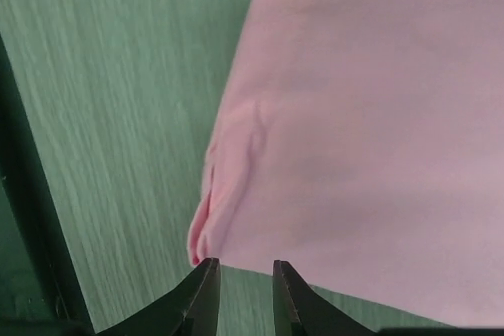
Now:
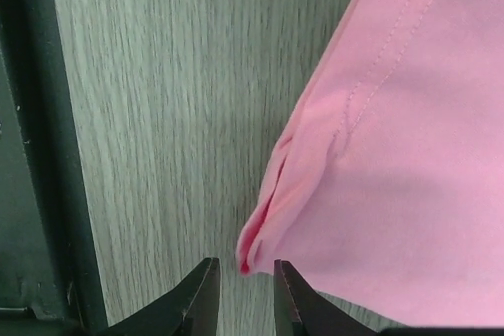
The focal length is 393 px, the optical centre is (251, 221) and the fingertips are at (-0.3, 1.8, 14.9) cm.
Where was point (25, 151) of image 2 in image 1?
[3, 186]
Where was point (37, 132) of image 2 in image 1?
[11, 169]
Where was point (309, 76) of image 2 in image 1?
[222, 91]
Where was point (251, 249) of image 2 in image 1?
[198, 243]
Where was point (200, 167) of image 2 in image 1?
[148, 180]
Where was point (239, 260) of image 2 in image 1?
[190, 254]
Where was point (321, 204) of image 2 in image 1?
[253, 197]
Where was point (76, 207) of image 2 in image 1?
[53, 229]
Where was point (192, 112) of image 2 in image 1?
[134, 135]
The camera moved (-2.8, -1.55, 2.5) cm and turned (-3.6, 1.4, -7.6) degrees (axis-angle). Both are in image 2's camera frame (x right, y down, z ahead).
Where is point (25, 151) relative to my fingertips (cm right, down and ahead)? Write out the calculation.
Match in image 1: (3, 186)
Lens distortion: small
With the camera's turn undone = (3, 186) rotated by (3.6, -1.4, 7.6) degrees = (-5, 126)
Shift in x = -5 - 25 = -30 px
Pixels from centre = -5 - 251 = -256 px
Depth = (focal length * move right - pixels from centre * move ahead) / shift = (393 * (-2.8) - (-256) * 2.5) / (-30) = (-1100.4 - (-640)) / (-30) = -460.4 / (-30) = 15.3 cm
Right of the camera = (x - centre x) * depth / focal length = (25 - 251) * 15.3 / 393 = -8.8 cm
Down from the camera = (y - centre y) * depth / focal length = (151 - 221) * 15.3 / 393 = -2.7 cm
Offset = (right, down, depth) - fingertips = (-8.8, -2.7, 15.3) - (-0.3, 1.8, 14.9) = (-8.5, -4.5, 0.4) cm
Between the fingers? no
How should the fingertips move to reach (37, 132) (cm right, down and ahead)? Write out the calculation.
Match in image 1: (11, 169)
Lens distortion: small
With the camera's turn undone = (11, 169) rotated by (3.6, -1.4, 7.6) degrees = (5, 110)
Shift in x = 5 - 37 = -32 px
Pixels from centre = 5 - 251 = -246 px
Depth = (focal length * move right - pixels from centre * move ahead) / shift = (393 * (-2.8) - (-246) * 2.5) / (-32) = (-1100.4 - (-615)) / (-32) = -485.4 / (-32) = 15.2 cm
Right of the camera = (x - centre x) * depth / focal length = (37 - 251) * 15.2 / 393 = -8.3 cm
Down from the camera = (y - centre y) * depth / focal length = (132 - 221) * 15.2 / 393 = -3.4 cm
Offset = (right, down, depth) - fingertips = (-8.3, -3.4, 15.2) - (-0.3, 1.8, 14.9) = (-8.0, -5.2, 0.3) cm
Between the fingers? no
